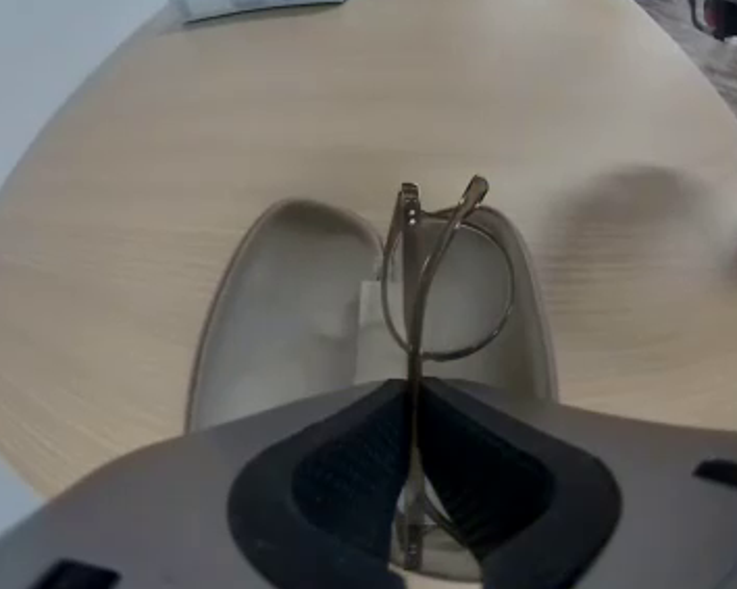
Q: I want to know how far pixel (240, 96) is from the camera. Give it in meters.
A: about 0.277 m
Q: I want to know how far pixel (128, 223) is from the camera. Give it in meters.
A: about 0.239 m
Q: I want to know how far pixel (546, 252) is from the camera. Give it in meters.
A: about 0.183 m
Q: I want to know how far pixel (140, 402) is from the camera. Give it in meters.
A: about 0.187 m
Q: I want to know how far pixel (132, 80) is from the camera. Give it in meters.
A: about 0.337 m
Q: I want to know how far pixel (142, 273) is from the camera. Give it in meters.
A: about 0.220 m
